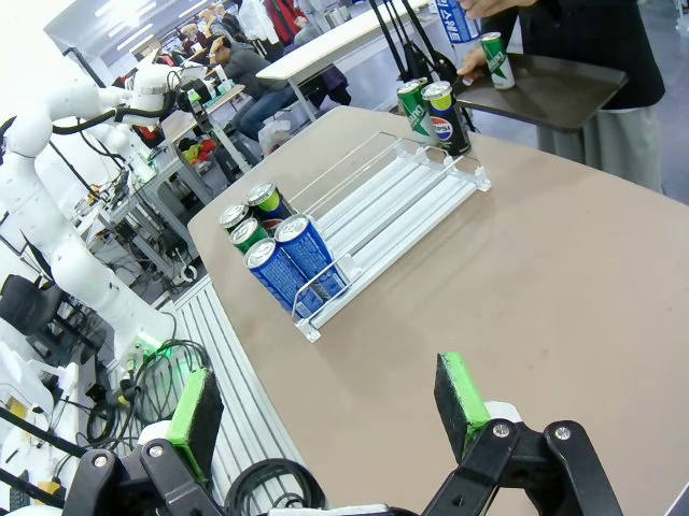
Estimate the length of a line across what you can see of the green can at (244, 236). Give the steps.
Real size: about 4.9 cm
Endpoints: (233, 244), (260, 226)
Size in the image = sqrt((260 - 233)^2 + (244 - 226)^2) = 32 px
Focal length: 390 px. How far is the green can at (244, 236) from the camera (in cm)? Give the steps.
Depth = focal length * real size / size in the image = 390 * 4.9 / 32 = 59.7 cm
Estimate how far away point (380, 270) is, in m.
0.581
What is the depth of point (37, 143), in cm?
62.4
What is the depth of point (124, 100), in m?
0.893
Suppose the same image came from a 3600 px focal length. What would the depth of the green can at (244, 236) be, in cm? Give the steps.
Depth = focal length * real size / size in the image = 3600 * 4.9 / 32 = 551.2 cm
